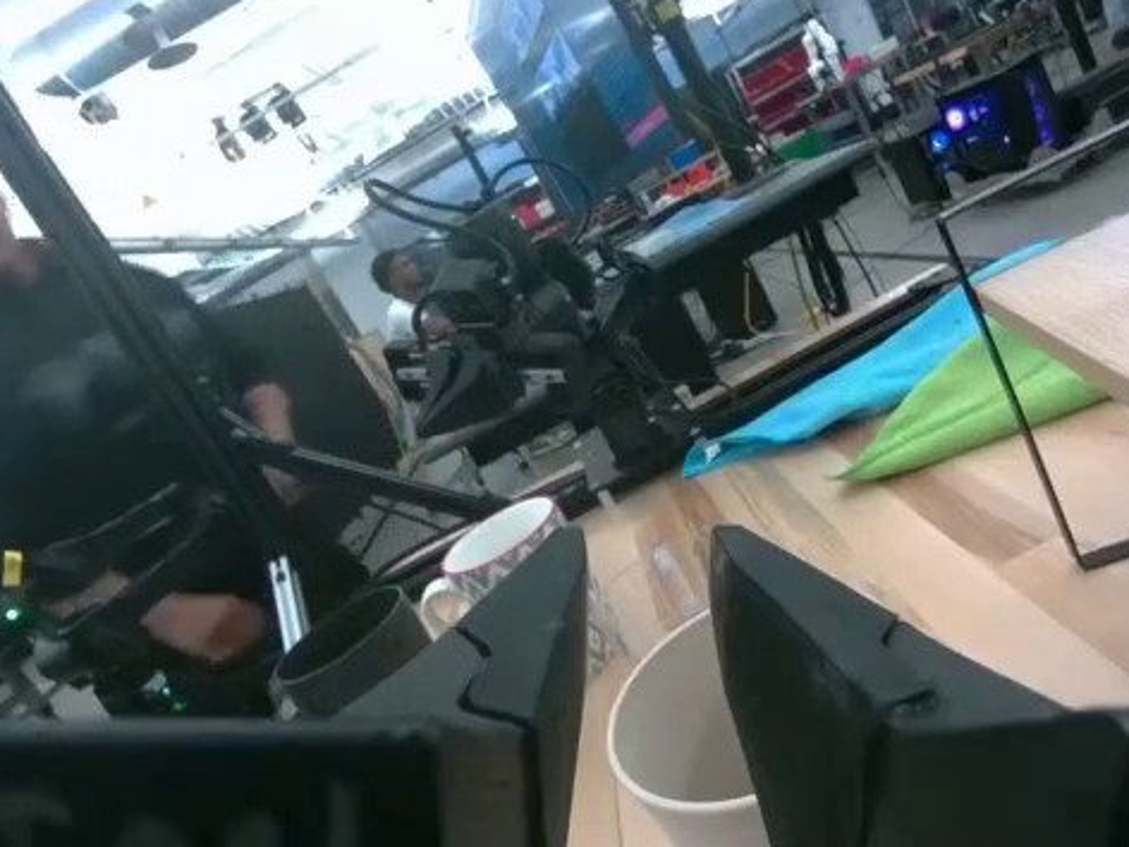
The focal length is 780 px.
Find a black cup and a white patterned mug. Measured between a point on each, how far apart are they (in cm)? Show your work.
Black cup: at (381, 647), depth ≈ 39.8 cm
White patterned mug: at (503, 539), depth ≈ 48.8 cm
Offset across the image ≈ 6.9 cm
Depth offset = 48.8 − 39.8 = 9.0 cm
Straight-line distance = √(offset across the image² + depth offset²) = √(6.9² + 9.0²) = 11.3 cm
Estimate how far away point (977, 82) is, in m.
4.568
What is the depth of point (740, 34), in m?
4.972
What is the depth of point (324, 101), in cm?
445.3
